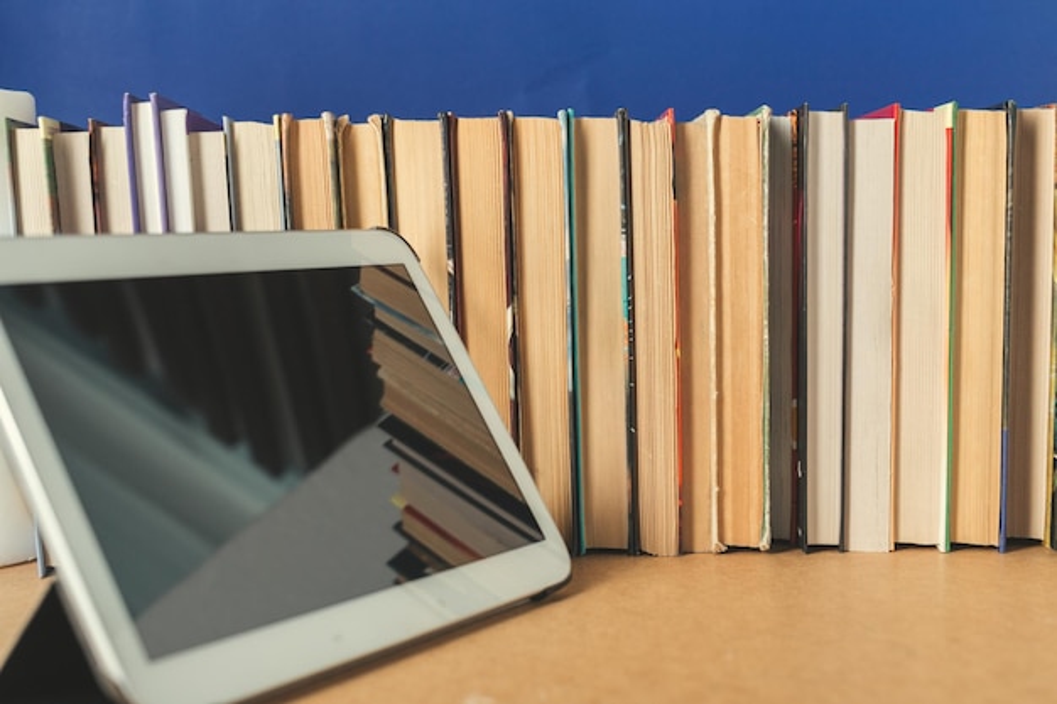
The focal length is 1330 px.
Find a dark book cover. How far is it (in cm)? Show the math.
Position in the image: (630, 314)
Opposite edges: (623, 108), (634, 554)
Span in pixels = √((634 − 623)² + (554 − 108)²) = 446 px
Real span ≈ 20.3 cm
Distance from the camera = focal length × real span ÷ span in pixels = 1330 × 20.3 ÷ 446 = 60.5 cm
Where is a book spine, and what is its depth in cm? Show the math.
Position in the image: (1005, 335)
Opposite edges: (1002, 551), (1012, 102)
Span in pixels = √((1012 − 1002)² + (551 − 102)²) = 449 px
Real span ≈ 20.5 cm
Distance from the camera = focal length × real span ÷ span in pixels = 1330 × 20.5 ÷ 449 = 60.7 cm
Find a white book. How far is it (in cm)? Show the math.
Position in the image: (868, 335)
Opposite edges: (865, 551), (872, 119)
Span in pixels = √((872 − 865)² + (551 − 119)²) = 432 px
Real span ≈ 19.9 cm
Distance from the camera = focal length × real span ÷ span in pixels = 1330 × 19.9 ÷ 432 = 61.3 cm
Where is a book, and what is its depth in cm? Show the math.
Position in the image: (654, 333)
Opposite edges: (650, 120), (657, 552)
Span in pixels = √((657 − 650)² + (552 − 120)²) = 432 px
Real span ≈ 20.0 cm
Distance from the camera = focal length × real span ÷ span in pixels = 1330 × 20.0 ÷ 432 = 61.6 cm
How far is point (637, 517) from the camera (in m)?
0.617
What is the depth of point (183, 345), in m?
0.519
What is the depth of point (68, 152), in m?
0.603
